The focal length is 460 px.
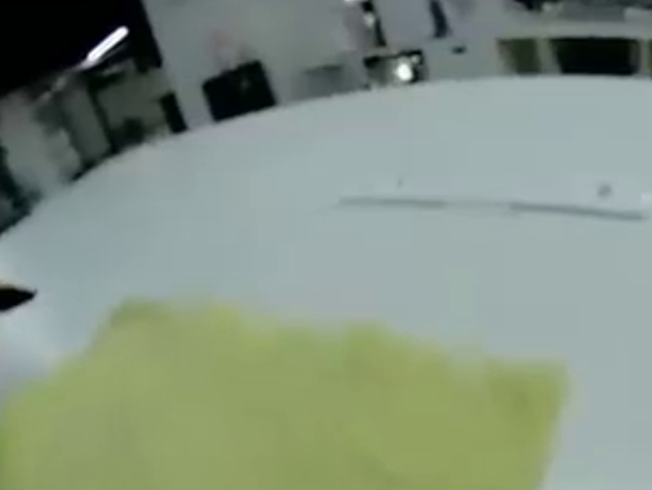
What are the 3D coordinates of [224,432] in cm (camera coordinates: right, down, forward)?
(-5.6, 9.7, 22.3)

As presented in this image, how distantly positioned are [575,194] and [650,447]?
254 millimetres

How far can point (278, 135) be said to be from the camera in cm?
90.2

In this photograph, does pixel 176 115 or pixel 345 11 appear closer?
pixel 345 11

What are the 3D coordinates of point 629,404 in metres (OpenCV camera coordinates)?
(0.136, 0.067, 0.162)

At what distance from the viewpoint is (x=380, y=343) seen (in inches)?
9.75

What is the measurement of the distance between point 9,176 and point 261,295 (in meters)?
5.447

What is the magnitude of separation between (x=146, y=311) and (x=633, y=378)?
0.371 m

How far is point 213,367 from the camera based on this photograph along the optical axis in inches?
10.86

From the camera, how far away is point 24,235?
112.6 cm

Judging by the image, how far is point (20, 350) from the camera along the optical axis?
1.409 feet

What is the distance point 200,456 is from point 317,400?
7.0 centimetres

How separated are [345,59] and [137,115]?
11.750 feet

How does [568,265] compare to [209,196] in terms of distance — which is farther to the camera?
[209,196]

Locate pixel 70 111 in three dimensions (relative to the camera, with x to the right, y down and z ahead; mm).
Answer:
(-3139, -1761, 4841)

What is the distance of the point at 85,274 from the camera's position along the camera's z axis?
1.843 ft

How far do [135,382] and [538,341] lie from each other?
0.259 metres

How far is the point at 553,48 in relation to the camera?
8.468 feet

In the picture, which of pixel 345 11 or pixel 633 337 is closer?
pixel 633 337

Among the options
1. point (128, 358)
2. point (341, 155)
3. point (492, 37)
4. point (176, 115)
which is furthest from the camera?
point (176, 115)

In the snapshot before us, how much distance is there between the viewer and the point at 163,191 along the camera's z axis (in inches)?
31.54

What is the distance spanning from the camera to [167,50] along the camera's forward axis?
9.405 ft

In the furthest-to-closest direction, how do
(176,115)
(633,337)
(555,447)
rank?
(176,115), (633,337), (555,447)
